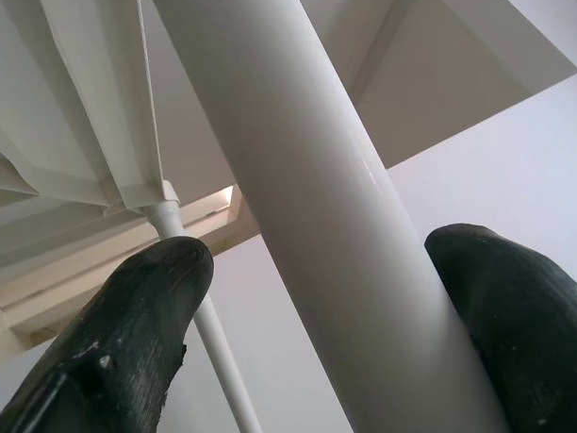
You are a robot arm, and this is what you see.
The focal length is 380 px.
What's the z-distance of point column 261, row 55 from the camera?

7.2cm.

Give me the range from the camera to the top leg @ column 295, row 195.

7.2cm.

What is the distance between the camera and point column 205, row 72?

7.5cm.

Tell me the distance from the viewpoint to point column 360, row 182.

7.3cm.

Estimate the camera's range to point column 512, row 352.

6.4cm.

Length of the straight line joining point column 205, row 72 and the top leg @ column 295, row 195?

3.1cm.

